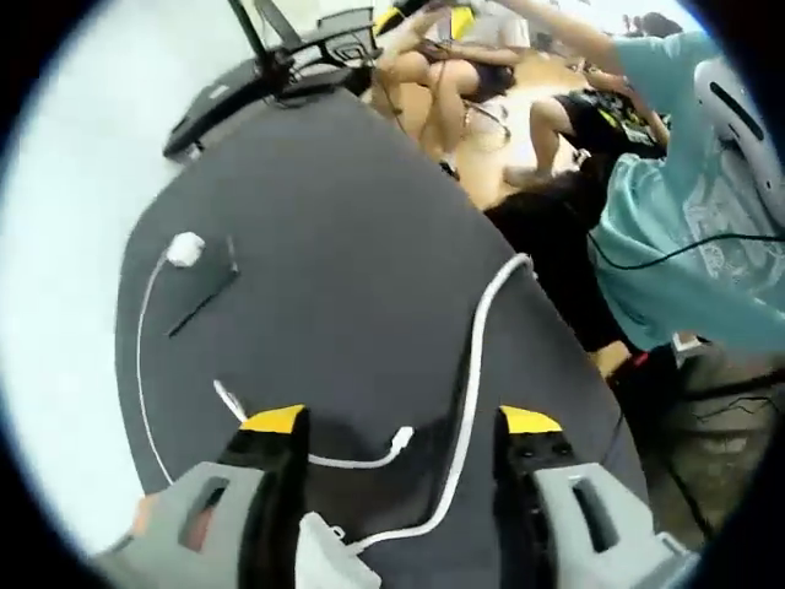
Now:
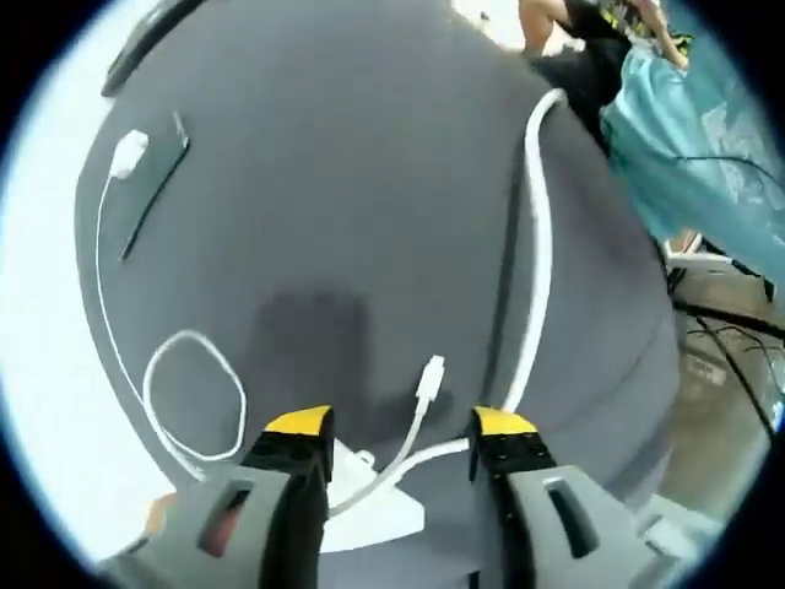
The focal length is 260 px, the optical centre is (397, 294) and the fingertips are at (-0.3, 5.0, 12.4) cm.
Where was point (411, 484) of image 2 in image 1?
[372, 559]
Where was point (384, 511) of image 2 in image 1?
[348, 574]
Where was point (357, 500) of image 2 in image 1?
[324, 558]
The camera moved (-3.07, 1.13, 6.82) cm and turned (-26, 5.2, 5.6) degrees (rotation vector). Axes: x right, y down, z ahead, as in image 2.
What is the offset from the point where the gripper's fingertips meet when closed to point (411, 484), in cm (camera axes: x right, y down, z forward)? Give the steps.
Same point in image 1: (372, 559)
Lens distortion: too large to triangulate
Depth by eye ≈ 15.8 cm
Right of the camera ≈ 1.1 cm
Down from the camera ≈ 14.2 cm
Offset = (right, down, depth) − fingertips = (1.1, 14.2, 15.8) − (-0.3, 5.0, 12.4) = (1.4, 9.2, 3.4) cm
Between the fingers? no
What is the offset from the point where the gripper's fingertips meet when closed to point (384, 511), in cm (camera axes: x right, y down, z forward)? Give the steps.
Same point in image 1: (348, 574)
Lens distortion: too large to triangulate
Depth by eye ≈ 13.1 cm
Right of the camera ≈ -0.8 cm
Down from the camera ≈ 14.7 cm
Offset = (right, down, depth) − fingertips = (-0.8, 14.7, 13.1) − (-0.3, 5.0, 12.4) = (-0.5, 9.7, 0.7) cm
Between the fingers? no
